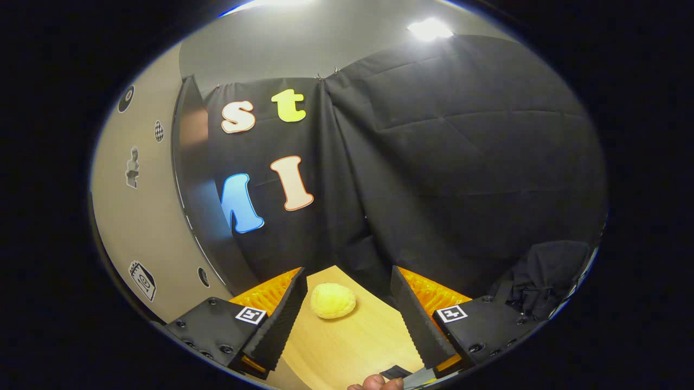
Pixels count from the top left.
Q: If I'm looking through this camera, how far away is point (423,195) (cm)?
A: 68.6 cm
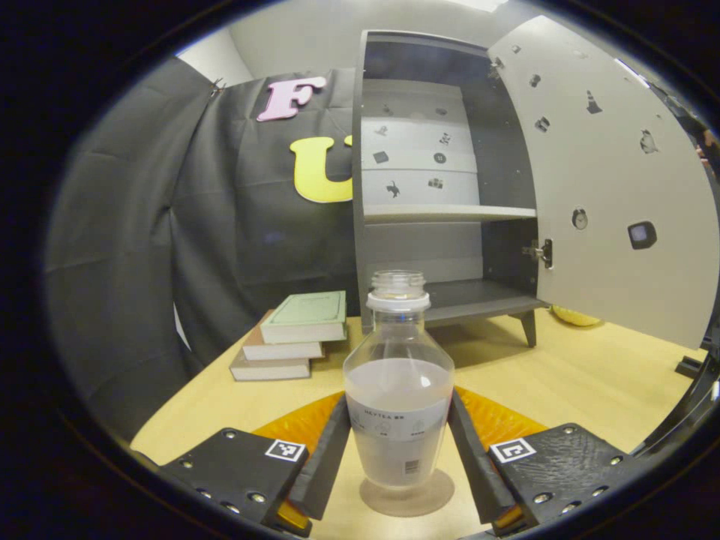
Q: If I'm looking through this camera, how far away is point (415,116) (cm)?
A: 62.9 cm
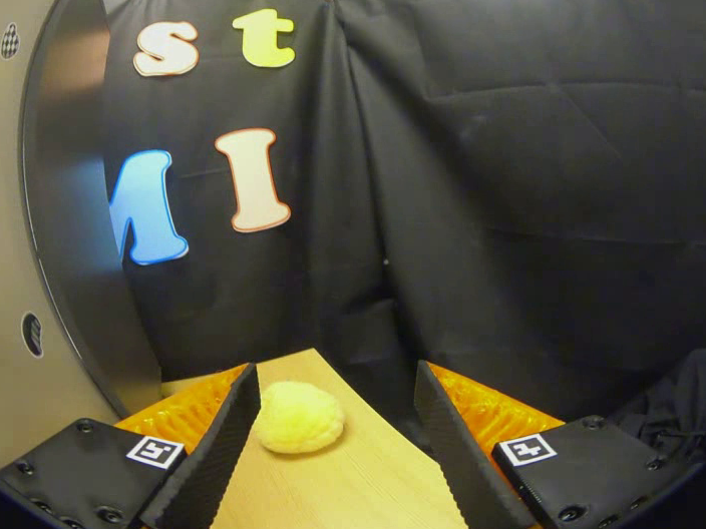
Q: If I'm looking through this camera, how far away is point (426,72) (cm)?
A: 64.2 cm
